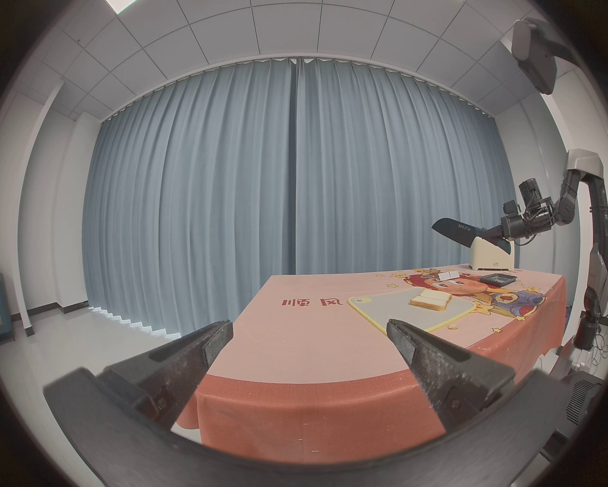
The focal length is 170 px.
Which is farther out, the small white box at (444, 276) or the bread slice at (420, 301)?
the small white box
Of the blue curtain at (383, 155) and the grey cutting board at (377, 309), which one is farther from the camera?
the blue curtain
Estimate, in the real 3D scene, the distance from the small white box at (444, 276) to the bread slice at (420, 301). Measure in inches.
11.8 in
